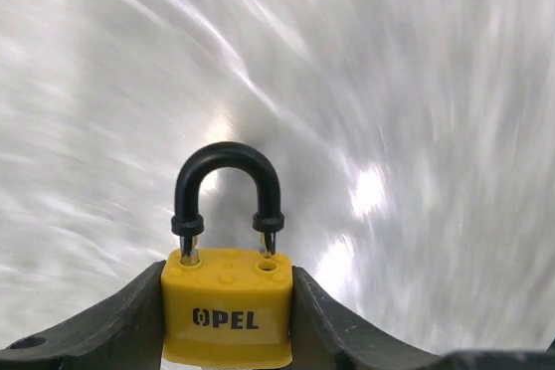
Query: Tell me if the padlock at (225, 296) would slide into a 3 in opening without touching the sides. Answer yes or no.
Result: Yes.
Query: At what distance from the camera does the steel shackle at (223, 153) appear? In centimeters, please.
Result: 12.1
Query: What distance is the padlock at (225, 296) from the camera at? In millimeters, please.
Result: 127
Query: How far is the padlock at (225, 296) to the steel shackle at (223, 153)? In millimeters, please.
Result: 46
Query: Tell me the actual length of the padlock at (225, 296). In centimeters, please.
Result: 7.6
